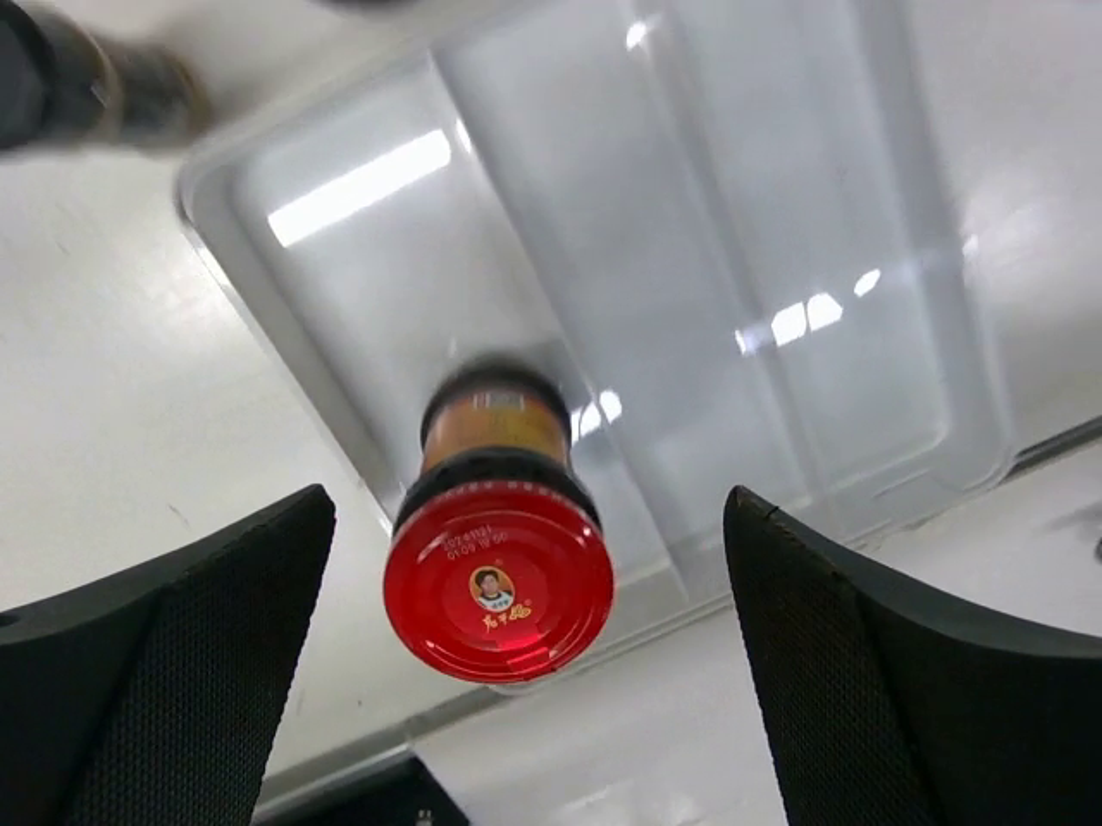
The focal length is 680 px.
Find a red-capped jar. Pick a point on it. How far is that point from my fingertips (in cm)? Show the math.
Where the fingertips would meet: pixel (523, 495), depth ≈ 14.9 cm
Red-capped jar: pixel (500, 568), depth ≈ 18.7 cm
Ahead = object depth - fingertip depth = 18.7 - 14.9 = 3.8 cm
Right of the fingertips ≈ -0.8 cm
Down from the fingertips ≈ 2.5 cm
Straight-line distance = √(ahead² + right² + down²) = √(3.8² + (-0.8)² + 2.5²) = 4.6 cm
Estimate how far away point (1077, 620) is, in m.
0.392
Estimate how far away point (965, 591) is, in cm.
37.7
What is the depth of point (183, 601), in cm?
8.9
